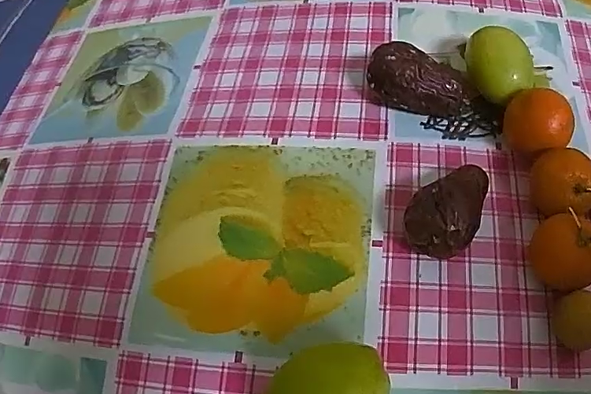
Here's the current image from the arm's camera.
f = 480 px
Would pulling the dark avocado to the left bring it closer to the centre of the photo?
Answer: yes
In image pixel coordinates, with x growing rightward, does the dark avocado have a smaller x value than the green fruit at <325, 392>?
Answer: no
